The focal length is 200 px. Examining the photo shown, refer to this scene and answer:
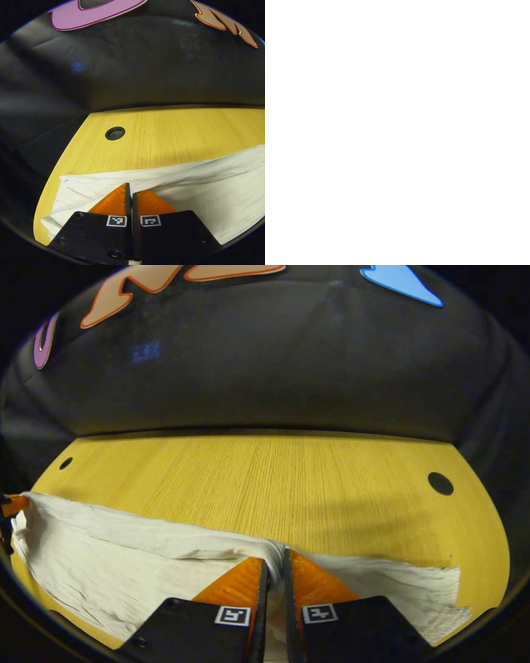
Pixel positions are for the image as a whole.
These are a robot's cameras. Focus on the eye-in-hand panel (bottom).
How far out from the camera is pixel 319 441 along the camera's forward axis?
0.334m

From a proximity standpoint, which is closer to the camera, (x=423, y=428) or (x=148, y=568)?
(x=148, y=568)

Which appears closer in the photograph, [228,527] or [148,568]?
[148,568]

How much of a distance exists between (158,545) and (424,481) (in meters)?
0.375

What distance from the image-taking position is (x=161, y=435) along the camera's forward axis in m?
0.386

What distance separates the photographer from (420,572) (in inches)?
4.66

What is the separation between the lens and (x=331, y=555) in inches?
6.64

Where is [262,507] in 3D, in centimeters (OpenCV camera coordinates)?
(-0.4, 6.0, 22.8)

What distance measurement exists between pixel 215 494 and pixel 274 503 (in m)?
0.080

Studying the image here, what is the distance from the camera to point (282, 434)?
0.360m

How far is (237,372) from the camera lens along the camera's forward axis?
263mm

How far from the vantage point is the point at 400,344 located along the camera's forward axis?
0.184m

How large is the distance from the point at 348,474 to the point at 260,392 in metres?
0.193

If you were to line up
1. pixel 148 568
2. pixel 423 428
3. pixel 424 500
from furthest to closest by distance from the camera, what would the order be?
1. pixel 423 428
2. pixel 424 500
3. pixel 148 568

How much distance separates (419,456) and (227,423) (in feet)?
1.190

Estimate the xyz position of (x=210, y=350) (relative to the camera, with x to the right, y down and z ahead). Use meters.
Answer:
(-0.084, -0.193, 0.240)

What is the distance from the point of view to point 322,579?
96 millimetres

